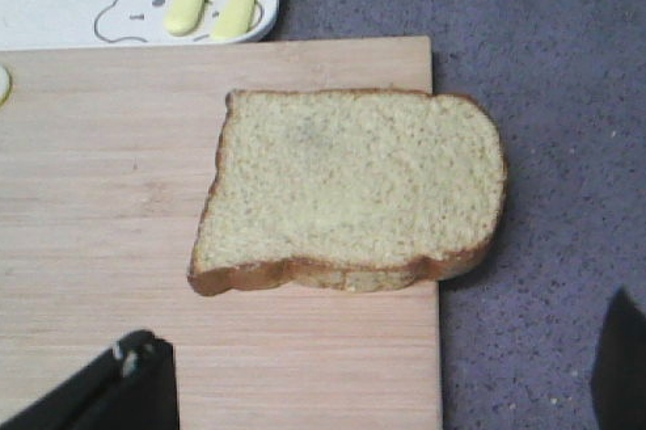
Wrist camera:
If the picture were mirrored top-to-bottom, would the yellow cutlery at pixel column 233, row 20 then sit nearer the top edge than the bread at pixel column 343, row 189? No
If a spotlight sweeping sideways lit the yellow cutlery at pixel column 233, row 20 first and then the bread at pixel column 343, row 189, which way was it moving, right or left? Right
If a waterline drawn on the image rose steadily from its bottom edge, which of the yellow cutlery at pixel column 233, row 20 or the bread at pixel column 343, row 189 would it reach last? The yellow cutlery
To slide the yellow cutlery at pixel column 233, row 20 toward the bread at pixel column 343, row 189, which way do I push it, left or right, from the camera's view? Right
